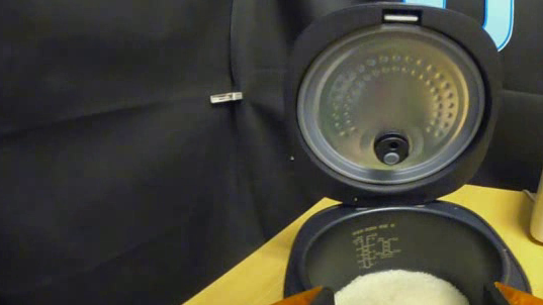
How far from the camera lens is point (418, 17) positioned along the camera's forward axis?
0.248m

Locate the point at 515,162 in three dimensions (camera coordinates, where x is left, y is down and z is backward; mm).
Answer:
(-592, 31, -629)

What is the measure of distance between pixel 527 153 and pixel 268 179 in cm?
77.7

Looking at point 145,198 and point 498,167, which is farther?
point 145,198

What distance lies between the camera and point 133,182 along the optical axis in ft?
2.626

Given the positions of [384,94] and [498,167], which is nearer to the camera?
[384,94]

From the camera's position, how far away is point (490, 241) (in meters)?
0.257

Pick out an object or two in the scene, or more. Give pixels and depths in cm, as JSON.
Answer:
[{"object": "black round rice cooker", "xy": [401, 280], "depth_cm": 35.9}]

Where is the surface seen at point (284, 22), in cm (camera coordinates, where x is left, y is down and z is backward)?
(-1.1, -43.9, -91.8)

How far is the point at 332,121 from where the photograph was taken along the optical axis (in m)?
0.356

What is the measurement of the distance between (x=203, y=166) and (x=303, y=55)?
2.372ft

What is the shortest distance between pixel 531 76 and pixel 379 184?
21.60 inches

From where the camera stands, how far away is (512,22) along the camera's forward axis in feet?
1.772

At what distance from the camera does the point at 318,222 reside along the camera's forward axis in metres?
0.369

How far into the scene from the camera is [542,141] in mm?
570

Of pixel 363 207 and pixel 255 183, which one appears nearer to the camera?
pixel 363 207

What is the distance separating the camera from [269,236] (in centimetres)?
108.3

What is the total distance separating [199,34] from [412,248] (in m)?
0.833
